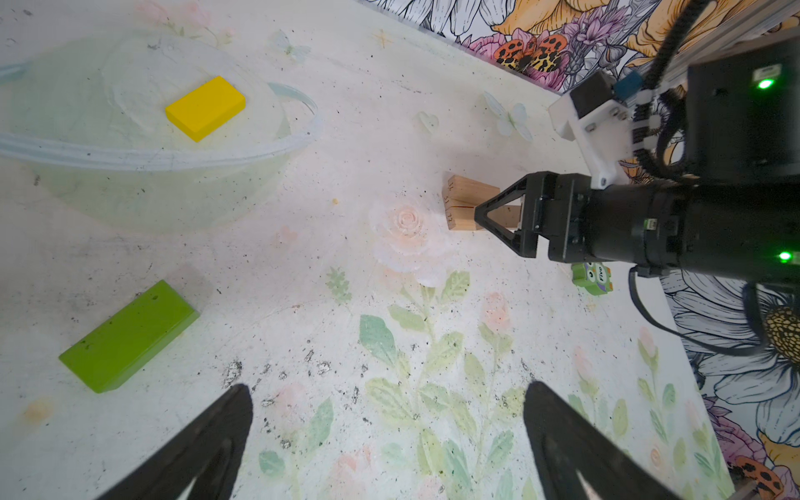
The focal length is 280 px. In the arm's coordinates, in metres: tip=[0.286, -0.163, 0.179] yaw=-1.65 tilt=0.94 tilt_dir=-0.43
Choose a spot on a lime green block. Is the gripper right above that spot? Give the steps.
Lime green block: pixel (137, 332)
Going straight down, the gripper lands at: (301, 382)
Error right in the picture ≈ -0.109 m
Error up in the picture ≈ 0.030 m
Picture right, in the arm's axes = (cos(yaw), sin(yaw)) = (cos(-1.65), sin(-1.65)) = (-0.079, -0.997)
Picture up, in the arm's axes = (-sin(yaw), cos(yaw)) = (0.997, -0.079)
Move = error right × picture right + error up × picture up = -0.109 × (-0.079, -0.997) + 0.030 × (0.997, -0.079) = (0.039, 0.106) m
Target = tip + move = (0.286, -0.163) + (0.039, 0.106) = (0.325, -0.057) m
Length of the move = √(0.039² + 0.106²) = 0.113 m
Lined up (within 0.02 m)? 0.113 ≥ 0.02, so no
